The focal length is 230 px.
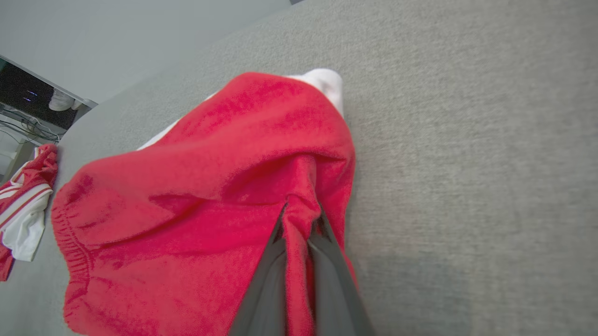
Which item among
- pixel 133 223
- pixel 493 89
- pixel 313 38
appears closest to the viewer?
pixel 493 89

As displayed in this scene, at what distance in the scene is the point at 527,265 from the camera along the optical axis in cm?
8.5

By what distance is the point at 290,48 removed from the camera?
0.646 ft

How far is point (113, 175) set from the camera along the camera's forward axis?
0.143m

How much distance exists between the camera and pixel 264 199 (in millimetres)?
129

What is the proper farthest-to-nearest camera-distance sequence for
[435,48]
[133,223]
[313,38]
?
[313,38], [133,223], [435,48]

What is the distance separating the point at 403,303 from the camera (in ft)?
0.324

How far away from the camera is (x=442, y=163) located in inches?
4.33

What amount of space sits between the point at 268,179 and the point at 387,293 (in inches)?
3.05

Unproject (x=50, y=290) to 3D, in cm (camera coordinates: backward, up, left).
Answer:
(-26.2, -12.6, 30.0)

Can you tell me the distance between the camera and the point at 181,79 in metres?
0.279

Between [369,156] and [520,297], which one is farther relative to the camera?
[369,156]

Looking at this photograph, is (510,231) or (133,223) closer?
(510,231)

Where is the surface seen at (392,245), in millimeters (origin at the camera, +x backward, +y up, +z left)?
(-108, -28, -44)

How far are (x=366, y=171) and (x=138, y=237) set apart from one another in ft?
0.529

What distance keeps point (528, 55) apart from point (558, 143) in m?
0.050

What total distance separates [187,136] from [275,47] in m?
0.128

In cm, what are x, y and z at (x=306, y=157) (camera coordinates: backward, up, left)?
(-10.6, 1.3, -0.3)

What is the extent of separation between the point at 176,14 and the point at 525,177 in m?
0.746

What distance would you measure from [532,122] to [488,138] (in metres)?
0.018

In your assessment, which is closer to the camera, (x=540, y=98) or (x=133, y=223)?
(x=540, y=98)

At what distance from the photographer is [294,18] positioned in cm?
22.1

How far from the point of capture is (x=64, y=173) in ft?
1.178
